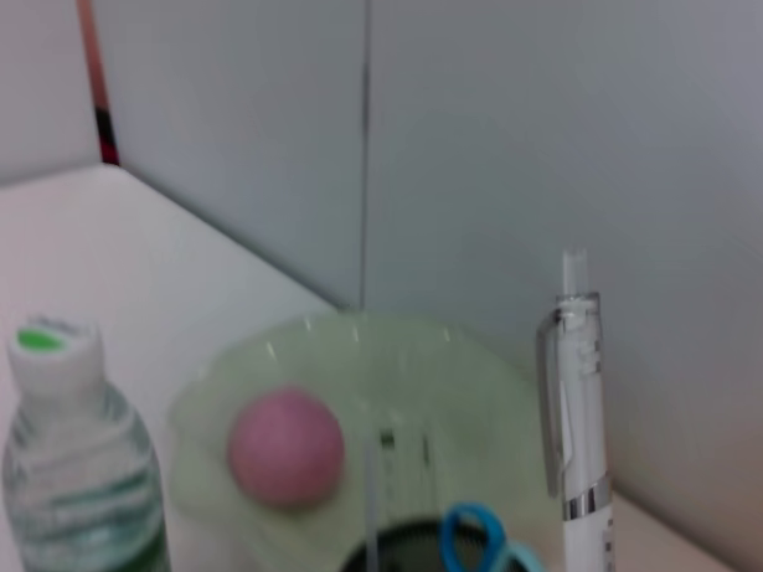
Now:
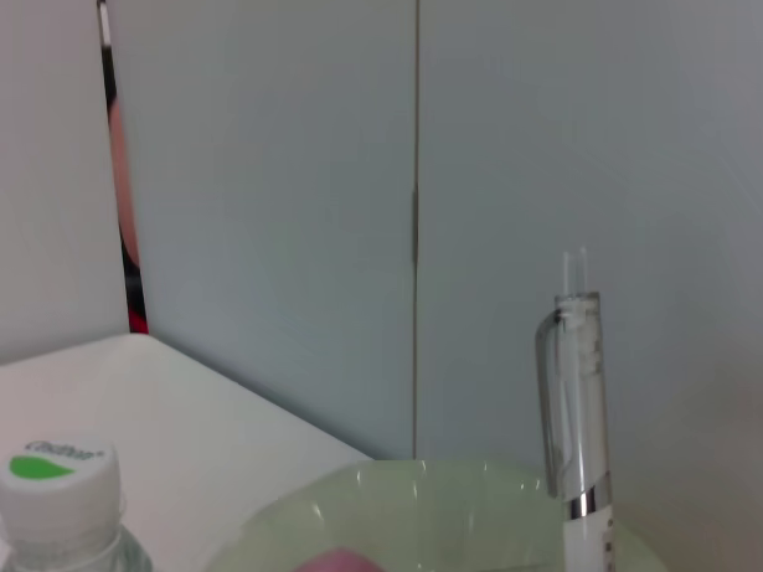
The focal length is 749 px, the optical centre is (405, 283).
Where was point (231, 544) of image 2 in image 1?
[197, 379]
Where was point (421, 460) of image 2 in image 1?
[365, 313]
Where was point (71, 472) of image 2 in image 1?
[65, 347]
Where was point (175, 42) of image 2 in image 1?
out of view
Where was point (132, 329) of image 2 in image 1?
[103, 160]
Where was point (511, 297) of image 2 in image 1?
[452, 180]
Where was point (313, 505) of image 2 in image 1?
[267, 345]
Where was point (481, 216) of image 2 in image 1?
[431, 102]
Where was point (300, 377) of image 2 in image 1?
[264, 225]
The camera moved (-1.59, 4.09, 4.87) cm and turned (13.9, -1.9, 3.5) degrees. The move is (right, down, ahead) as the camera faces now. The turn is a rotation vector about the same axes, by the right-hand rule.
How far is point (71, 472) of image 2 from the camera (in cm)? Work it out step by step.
Same point in image 1: (65, 347)
Lens distortion: small
Corrected for the turn = (65, 347) rotated by (-13.9, 1.9, -3.5) degrees = (87, 557)
Shift in y = 557 − 472 = 85 px
Pixels from centre = 557 − 283 = 274 px
Depth = (focal length × move down − pixels from centre × move ahead) ÷ shift = (749 × 4.09 − 274 × 4.87) ÷ 85 = (3063.41 − 1334.38) ÷ 85 = 1729.03 ÷ 85 = 20.3 cm
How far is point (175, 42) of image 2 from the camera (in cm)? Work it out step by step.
Same point in image 1: out of view, so can't triangulate
Depth ≈ 62.9 cm
